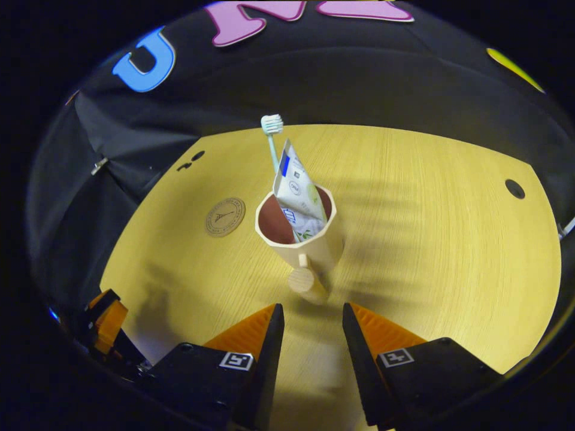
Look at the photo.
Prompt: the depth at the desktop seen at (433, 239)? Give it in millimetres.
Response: approx. 193 millimetres

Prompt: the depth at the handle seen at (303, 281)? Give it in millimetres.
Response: approx. 129 millimetres

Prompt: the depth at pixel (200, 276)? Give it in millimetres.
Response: approx. 288 millimetres

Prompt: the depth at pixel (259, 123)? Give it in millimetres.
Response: approx. 525 millimetres

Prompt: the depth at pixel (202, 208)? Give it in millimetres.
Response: approx. 399 millimetres

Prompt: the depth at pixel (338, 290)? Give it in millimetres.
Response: approx. 204 millimetres

